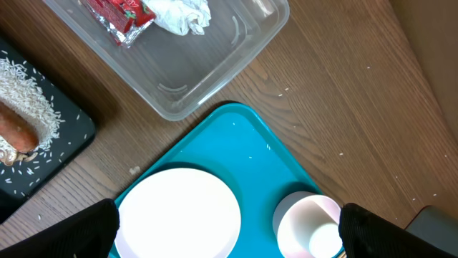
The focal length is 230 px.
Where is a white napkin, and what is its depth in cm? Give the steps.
Position in the image: (183, 14)
Endpoints: (157, 17), (210, 17)
Apparent size = 210 − 157 = 53 px
True size ≈ 6.5 cm
Distance = focal length × true size / apparent size = 230 × 6.5 / 53 = 28.2 cm
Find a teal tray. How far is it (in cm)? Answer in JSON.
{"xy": [232, 147], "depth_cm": 36.6}
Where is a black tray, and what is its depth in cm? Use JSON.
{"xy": [76, 130], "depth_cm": 29.9}
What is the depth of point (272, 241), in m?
0.411
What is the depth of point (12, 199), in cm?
29.9
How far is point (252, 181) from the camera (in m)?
0.383
